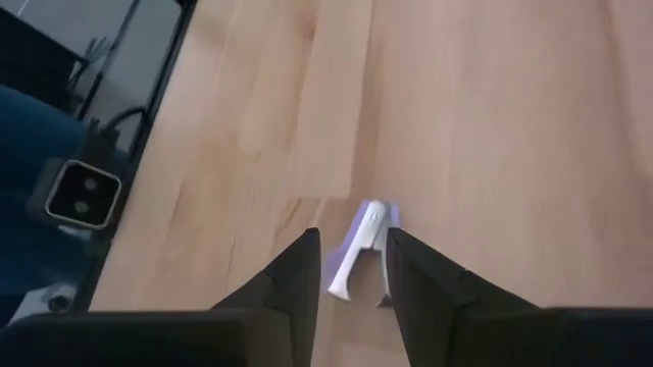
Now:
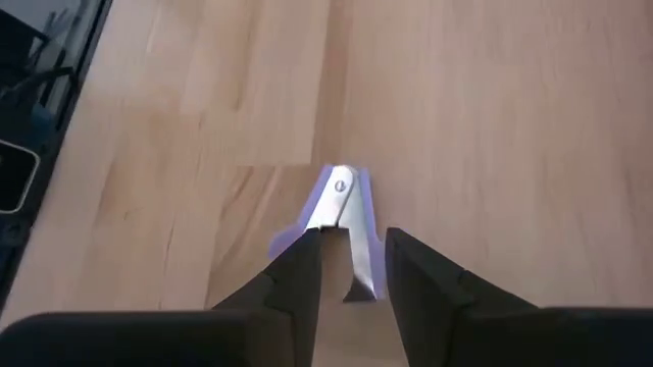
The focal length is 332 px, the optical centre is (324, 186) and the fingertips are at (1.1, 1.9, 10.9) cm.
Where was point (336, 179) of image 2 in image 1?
[371, 212]
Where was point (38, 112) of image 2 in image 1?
[119, 145]
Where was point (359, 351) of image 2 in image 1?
[389, 346]
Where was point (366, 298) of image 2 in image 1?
[390, 303]
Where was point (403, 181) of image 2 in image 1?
[426, 215]
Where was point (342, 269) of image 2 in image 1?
[375, 281]
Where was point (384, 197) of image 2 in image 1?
[411, 226]
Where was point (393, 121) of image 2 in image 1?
[417, 166]
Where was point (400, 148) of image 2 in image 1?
[423, 188]
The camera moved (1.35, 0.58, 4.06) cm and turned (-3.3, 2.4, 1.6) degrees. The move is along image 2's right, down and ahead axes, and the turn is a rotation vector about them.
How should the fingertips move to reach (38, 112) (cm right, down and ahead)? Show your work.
Match in image 1: (119, 145)
Lens distortion: small
Corrected for the turn = (119, 145) rotated by (3.3, -2.4, -1.6) degrees = (96, 130)
Disparity in x = 96 - 38 = 58 px
Pixels from centre = 96 - 324 = -228 px
Depth = (focal length × move right - pixels from centre × move ahead) / disparity = (332 × 1.35 - (-228) × 4.06) / 58 = (448.2 - (-925.68)) / 58 = 1373.88 / 58 = 23.7 cm
Right of the camera ≈ -20.7 cm
Down from the camera ≈ -5.3 cm
From the fingertips = (right, down, depth) - fingertips = (-20.7, -5.3, 23.7) - (1.1, 1.9, 10.9) = (-21.8, -7.2, 12.8) cm
If I closed now, would that point be between the fingertips? no
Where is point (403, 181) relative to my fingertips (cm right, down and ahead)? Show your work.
Match in image 1: (426, 215)
Lens distortion: small
Corrected for the turn = (426, 215) rotated by (3.3, -2.4, -1.6) degrees = (411, 193)
Disparity in y = 193 - 181 = 12 px
Pixels from centre = 193 - 186 = 7 px
Depth = (focal length × move down - pixels from centre × move ahead) / disparity = (332 × 0.58 - 7 × 4.06) / 12 = (192.56 - 28.42) / 12 = 164.14 / 12 = 13.7 cm
Right of the camera = (x - centre x) × depth / focal length = (403 - 324) × 13.7 / 332 = 3.3 cm
Down from the camera = (y - centre y) × depth / focal length = (181 - 186) × 13.7 / 332 = -0.2 cm
From the fingertips = (right, down, depth) - fingertips = (3.3, -0.2, 13.7) - (1.1, 1.9, 10.9) = (2.2, -2.1, 2.8) cm
If I closed now, would that point be between the fingertips? no
